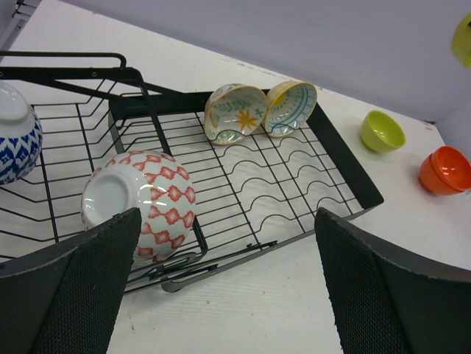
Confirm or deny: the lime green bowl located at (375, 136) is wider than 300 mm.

No.

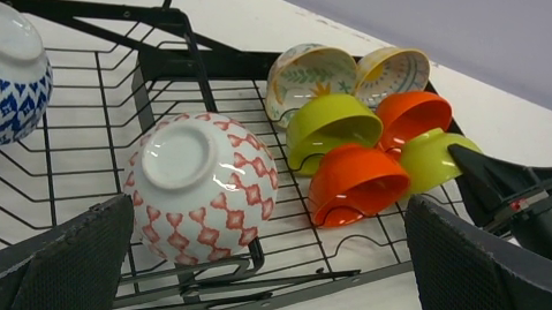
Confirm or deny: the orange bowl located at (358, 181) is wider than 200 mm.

No.

